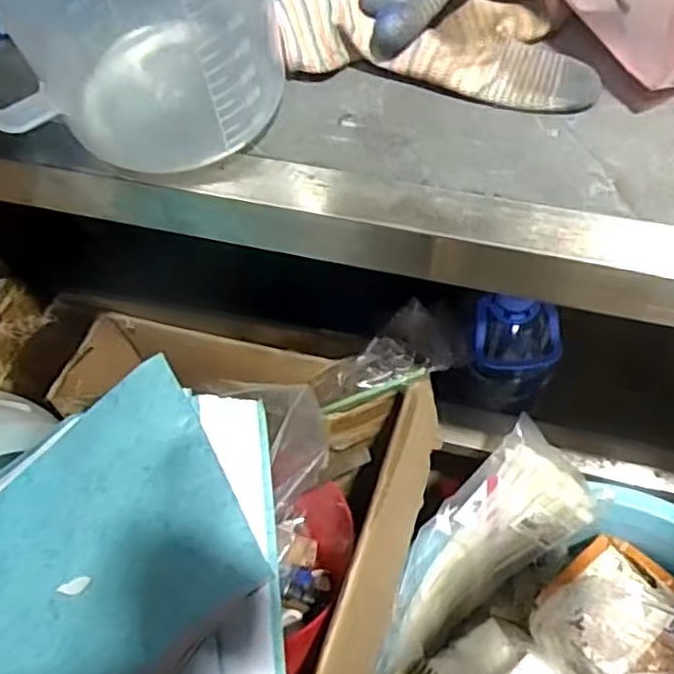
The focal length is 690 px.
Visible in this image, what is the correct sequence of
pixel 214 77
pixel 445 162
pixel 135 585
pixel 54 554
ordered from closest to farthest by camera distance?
pixel 214 77, pixel 445 162, pixel 135 585, pixel 54 554

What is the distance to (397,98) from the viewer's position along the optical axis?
0.326 m

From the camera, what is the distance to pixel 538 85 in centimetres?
31.7

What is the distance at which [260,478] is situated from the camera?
0.436 meters

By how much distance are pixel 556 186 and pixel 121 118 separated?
19.8cm

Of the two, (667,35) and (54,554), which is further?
(54,554)

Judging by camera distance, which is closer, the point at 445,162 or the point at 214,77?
the point at 214,77

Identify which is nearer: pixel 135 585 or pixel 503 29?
pixel 503 29

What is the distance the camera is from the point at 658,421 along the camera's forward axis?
26.55 inches

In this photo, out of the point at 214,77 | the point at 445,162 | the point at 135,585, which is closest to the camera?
the point at 214,77

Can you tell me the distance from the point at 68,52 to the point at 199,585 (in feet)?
0.827

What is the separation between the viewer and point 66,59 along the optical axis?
1.013 feet

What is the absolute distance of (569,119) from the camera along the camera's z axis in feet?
1.028

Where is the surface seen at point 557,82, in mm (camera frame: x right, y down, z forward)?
(101, -114, 318)

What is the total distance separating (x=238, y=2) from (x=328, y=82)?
0.250ft

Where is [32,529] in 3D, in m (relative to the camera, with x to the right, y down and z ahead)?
(-0.192, 0.123, 0.438)

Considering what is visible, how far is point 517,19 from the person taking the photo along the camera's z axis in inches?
12.98

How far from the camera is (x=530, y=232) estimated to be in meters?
0.289

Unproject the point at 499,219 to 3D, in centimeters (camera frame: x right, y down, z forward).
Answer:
(6.9, -4.9, 29.4)

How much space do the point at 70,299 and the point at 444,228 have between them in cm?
33.5

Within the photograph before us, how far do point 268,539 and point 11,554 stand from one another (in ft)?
0.529

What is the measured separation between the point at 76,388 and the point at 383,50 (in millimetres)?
321

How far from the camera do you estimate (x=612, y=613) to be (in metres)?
0.535
